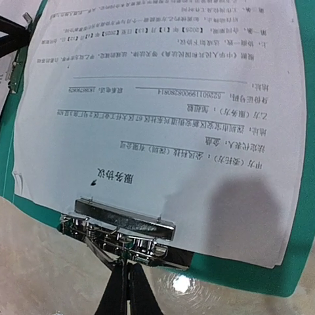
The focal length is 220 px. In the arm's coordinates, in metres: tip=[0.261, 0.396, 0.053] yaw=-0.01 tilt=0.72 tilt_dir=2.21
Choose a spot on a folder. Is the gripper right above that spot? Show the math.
Folder: pixel (308, 132)
Going straight down, the gripper lands at: (149, 256)
Gap right in the image: about 0.090 m
Gap up in the image: about 0.063 m
Image right, in the arm's axes = (cos(yaw), sin(yaw)) = (cos(-0.01), sin(-0.01)) = (1.000, -0.010)
Image up, in the arm's axes = (-sin(yaw), cos(yaw)) = (0.010, 1.000)
Move = gap right * image right + gap up * image up = 0.090 * (1.000, -0.010) + 0.063 * (0.010, 1.000) = (0.091, 0.062) m
New position = tip + move = (0.261, 0.396) + (0.091, 0.062) = (0.352, 0.458) m
Distance to move = sqrt(0.091^2 + 0.062^2) = 0.110 m
Lined up (within 0.02 m)? 0.110 >= 0.02, so no
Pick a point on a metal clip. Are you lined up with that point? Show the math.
Metal clip: pixel (124, 222)
Going straight down, the gripper lands at: (149, 256)
Gap right in the image: about -0.015 m
Gap up in the image: about 0.019 m
Image right, in the arm's axes = (cos(yaw), sin(yaw)) = (cos(-0.01), sin(-0.01)) = (1.000, -0.010)
Image up, in the arm's axes = (-sin(yaw), cos(yaw)) = (0.010, 1.000)
Move = gap right * image right + gap up * image up = -0.015 * (1.000, -0.010) + 0.019 * (0.010, 1.000) = (-0.015, 0.019) m
New position = tip + move = (0.261, 0.396) + (-0.015, 0.019) = (0.246, 0.415) m
Distance to move = sqrt((-0.015)^2 + 0.019^2) = 0.024 m
Lined up (within 0.02 m)? 0.024 >= 0.02, so no
